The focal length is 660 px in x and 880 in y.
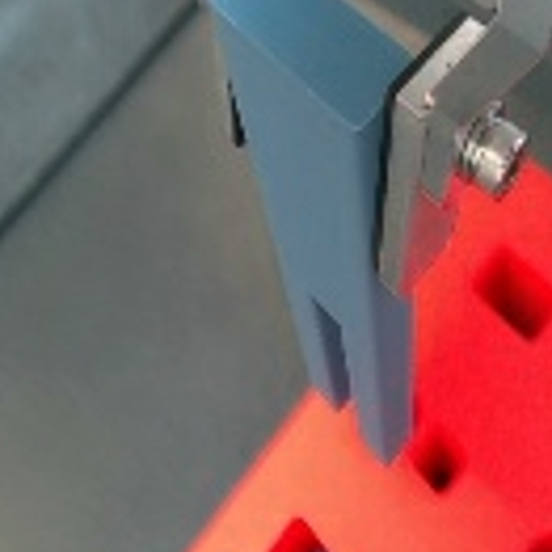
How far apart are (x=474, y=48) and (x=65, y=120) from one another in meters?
0.413

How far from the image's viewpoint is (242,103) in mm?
139

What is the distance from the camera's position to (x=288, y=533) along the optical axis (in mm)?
287

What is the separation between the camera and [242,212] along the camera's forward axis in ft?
1.365

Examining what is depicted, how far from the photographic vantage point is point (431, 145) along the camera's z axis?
0.106m

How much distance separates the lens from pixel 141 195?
1.445ft

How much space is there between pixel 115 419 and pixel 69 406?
1.26 inches

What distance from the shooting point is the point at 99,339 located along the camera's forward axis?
1.331 ft

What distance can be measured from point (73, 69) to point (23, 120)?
1.74 inches

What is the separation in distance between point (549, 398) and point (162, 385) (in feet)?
0.695

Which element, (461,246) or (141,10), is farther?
(141,10)

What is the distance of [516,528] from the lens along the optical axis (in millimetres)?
260

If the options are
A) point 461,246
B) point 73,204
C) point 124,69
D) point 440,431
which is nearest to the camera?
point 440,431

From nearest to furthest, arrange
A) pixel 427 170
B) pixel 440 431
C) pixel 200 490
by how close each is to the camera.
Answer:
pixel 427 170 < pixel 440 431 < pixel 200 490

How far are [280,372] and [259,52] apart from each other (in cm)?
25.6

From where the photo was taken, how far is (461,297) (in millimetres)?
305

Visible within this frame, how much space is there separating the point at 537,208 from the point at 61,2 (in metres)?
0.341

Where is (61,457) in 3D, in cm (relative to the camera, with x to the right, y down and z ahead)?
(-12.4, 7.9, 38.1)

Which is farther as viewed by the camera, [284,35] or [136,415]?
[136,415]

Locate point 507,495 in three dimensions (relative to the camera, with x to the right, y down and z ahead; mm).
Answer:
(96, 68, 266)

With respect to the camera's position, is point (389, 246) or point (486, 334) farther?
point (486, 334)

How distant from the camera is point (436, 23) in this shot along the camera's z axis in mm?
438

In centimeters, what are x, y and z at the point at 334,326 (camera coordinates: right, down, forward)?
(1.8, 1.2, 19.8)
